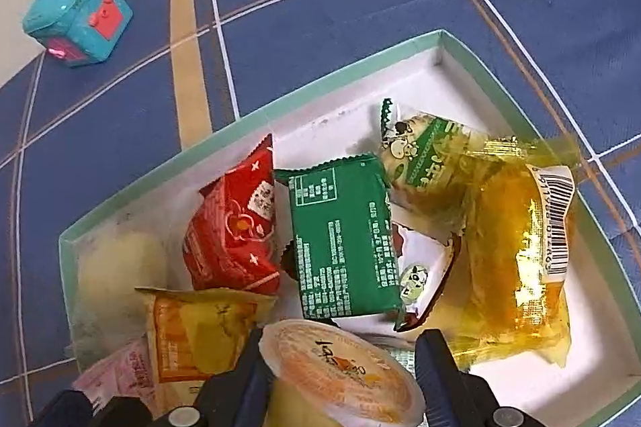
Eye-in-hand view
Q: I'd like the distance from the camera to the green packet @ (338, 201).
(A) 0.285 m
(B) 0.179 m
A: B
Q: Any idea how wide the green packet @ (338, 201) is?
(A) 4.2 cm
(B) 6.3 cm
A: A
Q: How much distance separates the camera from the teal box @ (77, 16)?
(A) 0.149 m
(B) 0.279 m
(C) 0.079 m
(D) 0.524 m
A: B
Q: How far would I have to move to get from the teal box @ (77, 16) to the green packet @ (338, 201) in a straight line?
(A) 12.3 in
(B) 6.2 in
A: A
